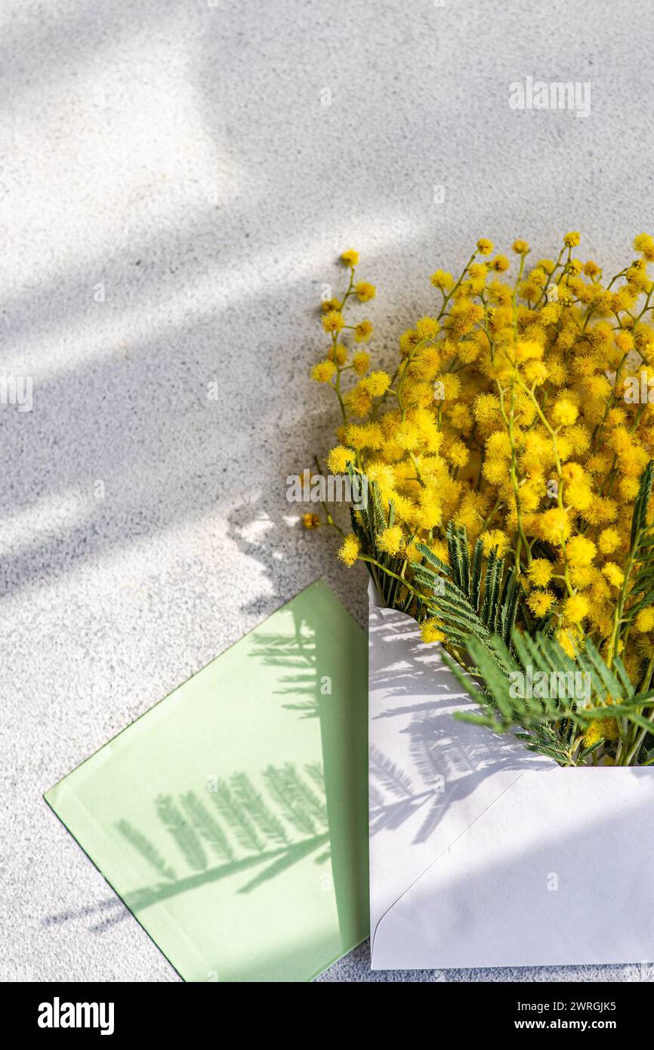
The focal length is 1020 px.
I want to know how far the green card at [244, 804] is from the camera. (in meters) Depth: 0.306 m.
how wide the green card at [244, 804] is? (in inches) About 3.4 in, judging by the image.
